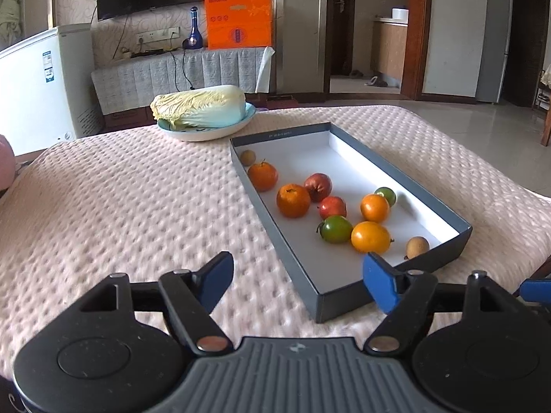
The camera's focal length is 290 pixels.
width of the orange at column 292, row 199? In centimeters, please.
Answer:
3.8 cm
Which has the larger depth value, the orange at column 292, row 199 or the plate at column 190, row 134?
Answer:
the plate
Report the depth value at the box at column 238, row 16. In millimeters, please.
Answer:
1515 mm
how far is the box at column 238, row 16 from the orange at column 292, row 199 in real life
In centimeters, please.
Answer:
164.2 cm
